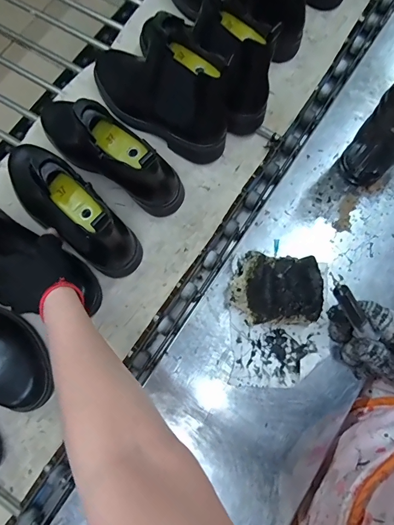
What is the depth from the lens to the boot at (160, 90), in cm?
49.9
